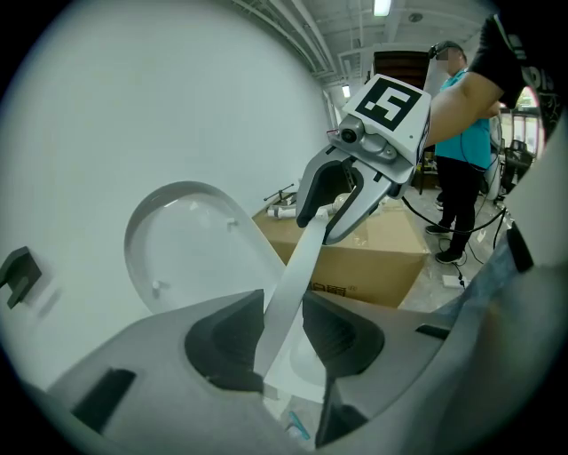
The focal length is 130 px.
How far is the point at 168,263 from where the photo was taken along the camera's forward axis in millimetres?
243

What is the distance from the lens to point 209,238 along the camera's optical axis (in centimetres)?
34.0

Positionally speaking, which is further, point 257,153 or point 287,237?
point 257,153

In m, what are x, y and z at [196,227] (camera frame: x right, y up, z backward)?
(-0.229, -0.004, -0.313)

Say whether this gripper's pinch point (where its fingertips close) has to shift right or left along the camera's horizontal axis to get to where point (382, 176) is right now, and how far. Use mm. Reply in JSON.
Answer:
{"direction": "right", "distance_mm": 89}

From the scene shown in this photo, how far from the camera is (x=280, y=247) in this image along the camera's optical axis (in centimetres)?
53.2

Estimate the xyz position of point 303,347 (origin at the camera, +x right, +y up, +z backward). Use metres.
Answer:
(0.065, -0.410, -0.354)

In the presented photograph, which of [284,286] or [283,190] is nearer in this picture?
[284,286]

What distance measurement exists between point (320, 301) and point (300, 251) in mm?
51

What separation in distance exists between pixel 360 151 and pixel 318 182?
0.199 feet

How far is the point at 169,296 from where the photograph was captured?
8.93 inches

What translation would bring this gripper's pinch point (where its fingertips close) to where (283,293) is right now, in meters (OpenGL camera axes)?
(-0.009, -0.002, 0.008)

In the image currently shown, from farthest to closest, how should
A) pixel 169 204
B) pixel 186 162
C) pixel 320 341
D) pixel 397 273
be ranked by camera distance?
1. pixel 186 162
2. pixel 397 273
3. pixel 169 204
4. pixel 320 341

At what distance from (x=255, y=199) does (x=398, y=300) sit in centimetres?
87.6

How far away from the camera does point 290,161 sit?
1.097 m

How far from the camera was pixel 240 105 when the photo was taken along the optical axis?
2.086 ft

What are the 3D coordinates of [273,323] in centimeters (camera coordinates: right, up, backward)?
(-0.9, -7.9, -9.4)

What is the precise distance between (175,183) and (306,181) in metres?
0.295

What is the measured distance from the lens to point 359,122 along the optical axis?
0.100m

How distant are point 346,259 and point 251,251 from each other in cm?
32.4

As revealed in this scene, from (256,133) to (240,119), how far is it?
0.140m

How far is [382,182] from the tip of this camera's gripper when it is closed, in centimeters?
12.9

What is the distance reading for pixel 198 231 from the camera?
1.035 ft

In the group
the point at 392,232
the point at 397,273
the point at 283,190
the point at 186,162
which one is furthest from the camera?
the point at 283,190

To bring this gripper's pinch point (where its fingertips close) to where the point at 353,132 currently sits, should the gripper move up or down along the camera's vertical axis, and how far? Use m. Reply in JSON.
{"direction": "up", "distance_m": 0.142}

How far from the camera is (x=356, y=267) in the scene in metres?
0.416

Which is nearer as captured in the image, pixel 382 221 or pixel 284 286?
pixel 284 286
